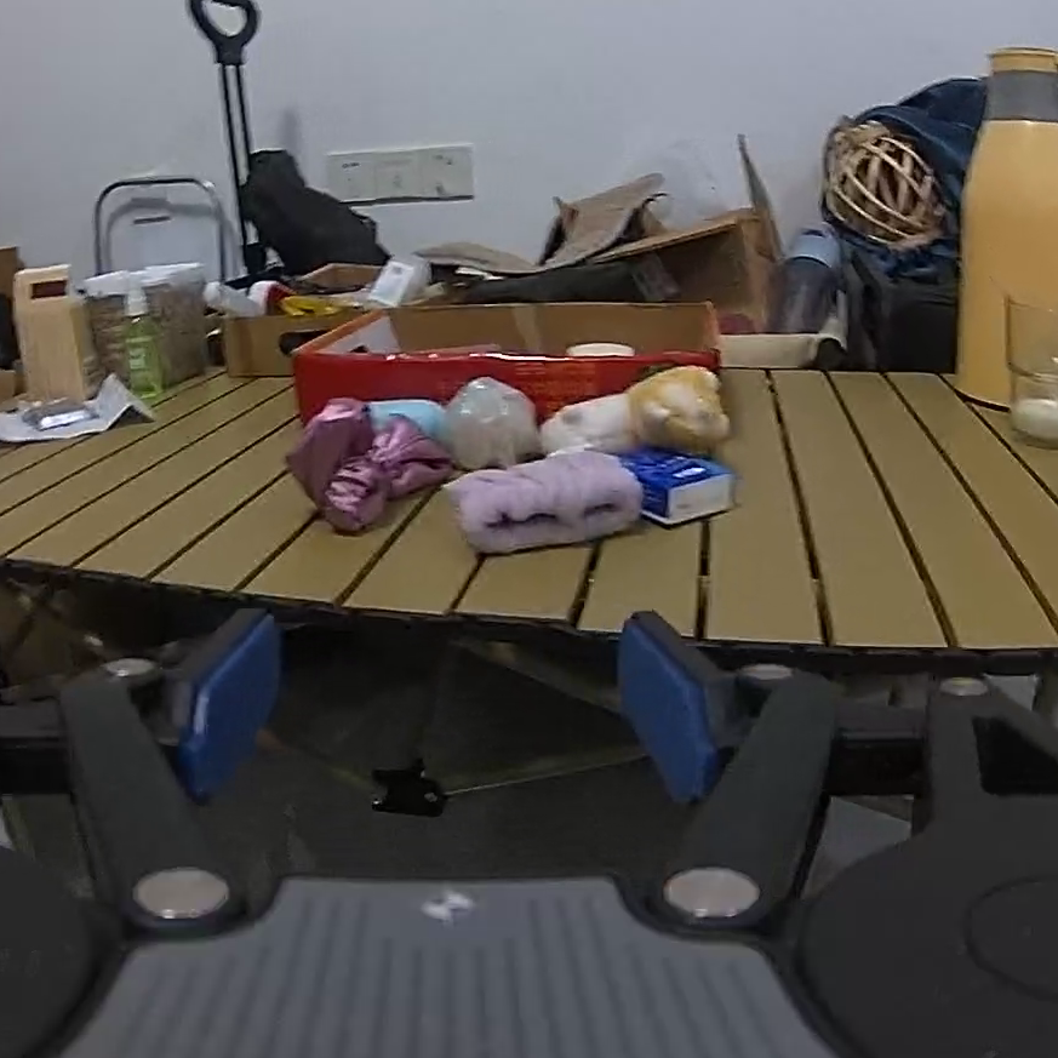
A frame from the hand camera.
I need the tall tan bottle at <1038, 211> at the blue tissue pack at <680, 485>. Do I move it left or right in the picture? Left.
If the robot picked up the blue tissue pack and carried it over to the tall tan bottle, would it move up or down in the image? Up.
Across the image, toward the tall tan bottle, which way does the red cardboard box at <377, 359> need to go? Left or right? Right.
For a robot that picked up the tall tan bottle, which way would it carry it to reach the purple cloth at <579, 496>, left or right in the frame? Left.
Up or down in the image: which way must the tall tan bottle move to reach the purple cloth at <579, 496>? Down.
Does the purple cloth at <579, 496> have a width larger than 1 inch? Yes.
